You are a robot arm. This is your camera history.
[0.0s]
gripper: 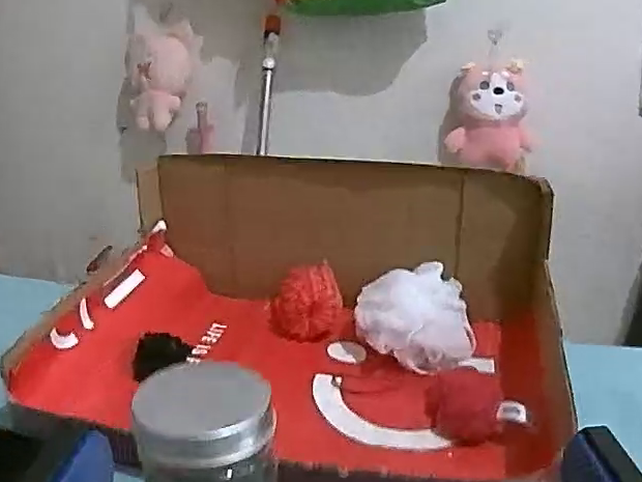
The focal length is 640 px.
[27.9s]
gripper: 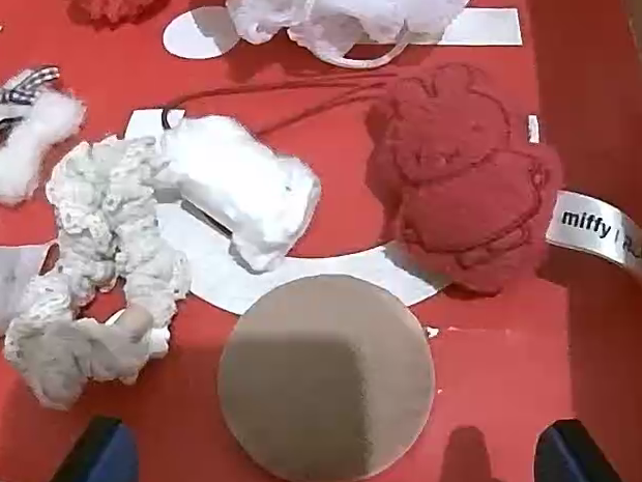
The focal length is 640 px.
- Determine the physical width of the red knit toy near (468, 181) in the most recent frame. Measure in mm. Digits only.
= 46
